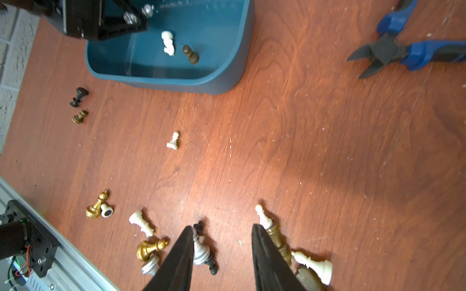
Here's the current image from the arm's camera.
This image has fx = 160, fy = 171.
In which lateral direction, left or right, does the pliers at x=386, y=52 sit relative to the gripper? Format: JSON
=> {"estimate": "right"}
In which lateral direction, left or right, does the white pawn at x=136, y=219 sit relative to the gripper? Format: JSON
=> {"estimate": "left"}
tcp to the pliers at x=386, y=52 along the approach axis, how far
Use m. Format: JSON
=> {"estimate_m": 0.113}
